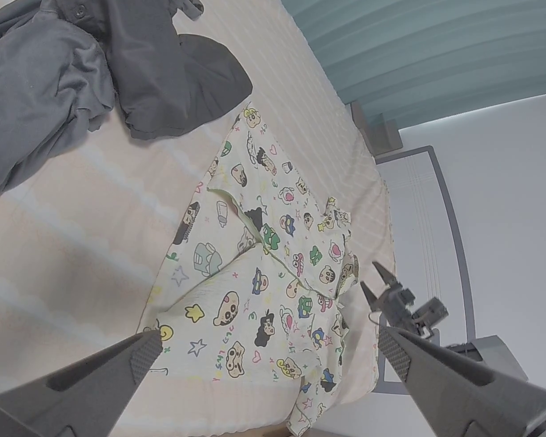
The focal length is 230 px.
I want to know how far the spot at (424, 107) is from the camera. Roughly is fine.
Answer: 146 cm.
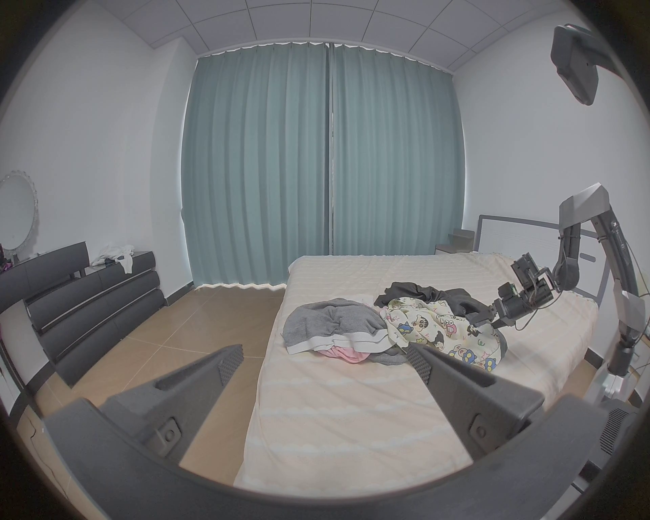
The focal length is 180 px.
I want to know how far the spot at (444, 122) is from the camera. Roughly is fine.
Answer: 152 cm.
